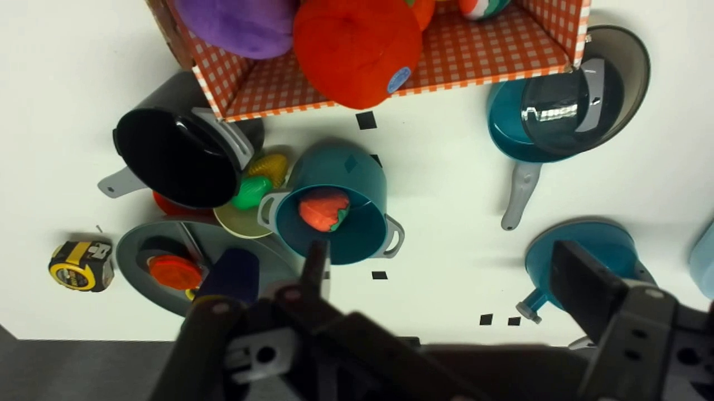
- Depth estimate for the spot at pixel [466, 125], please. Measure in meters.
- 0.420 meters
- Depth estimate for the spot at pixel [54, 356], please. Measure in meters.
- 1.261 meters
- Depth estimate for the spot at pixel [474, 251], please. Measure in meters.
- 0.544 meters
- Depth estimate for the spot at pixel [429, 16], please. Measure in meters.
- 0.284 meters
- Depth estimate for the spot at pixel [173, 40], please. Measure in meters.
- 0.257 meters
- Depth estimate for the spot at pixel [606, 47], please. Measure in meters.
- 0.350 meters
